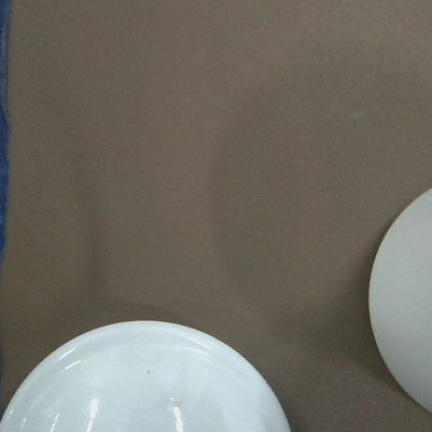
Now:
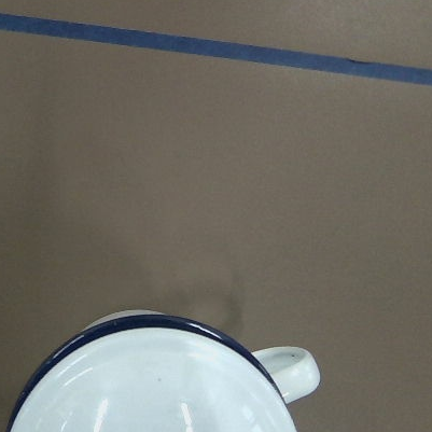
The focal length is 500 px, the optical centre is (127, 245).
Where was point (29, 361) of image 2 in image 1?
[323, 264]
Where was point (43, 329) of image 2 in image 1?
[338, 215]
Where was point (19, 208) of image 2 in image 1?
[285, 44]
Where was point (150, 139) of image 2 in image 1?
out of view
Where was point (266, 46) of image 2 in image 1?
out of view
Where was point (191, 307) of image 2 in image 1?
out of view
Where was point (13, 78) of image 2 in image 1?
out of view
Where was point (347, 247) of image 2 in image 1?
out of view
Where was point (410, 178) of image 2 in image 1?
out of view
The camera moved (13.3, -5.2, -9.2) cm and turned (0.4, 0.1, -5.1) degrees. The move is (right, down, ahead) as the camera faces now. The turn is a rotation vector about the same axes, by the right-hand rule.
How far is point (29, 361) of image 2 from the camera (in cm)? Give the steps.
In image 1: (323, 264)
Lens distortion: small
Without the rotation = (323, 264) rotated by (-0.4, -0.1, 5.1) degrees = (319, 285)
Parallax in x = 319 - 29 = 290 px
Pixels from centre = 319 - 127 = 192 px
Depth = (focal length * move right - pixels from centre * move ahead) / parallax = (500 * 13.3 - 192 * (-9.2)) / 290 = (6650 - (-1766.4)) / 290 = 8416.4 / 290 = 29.0 cm
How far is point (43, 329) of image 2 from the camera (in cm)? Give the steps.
In image 1: (338, 215)
Lens distortion: small
Without the rotation = (338, 215) rotated by (-0.4, -0.1, 5.1) degrees = (339, 237)
Parallax in x = 339 - 43 = 296 px
Pixels from centre = 339 - 127 = 212 px
Depth = (focal length * move right - pixels from centre * move ahead) / parallax = (500 * 13.3 - 212 * (-9.2)) / 296 = (6650 - (-1950.4)) / 296 = 8600.4 / 296 = 29.1 cm
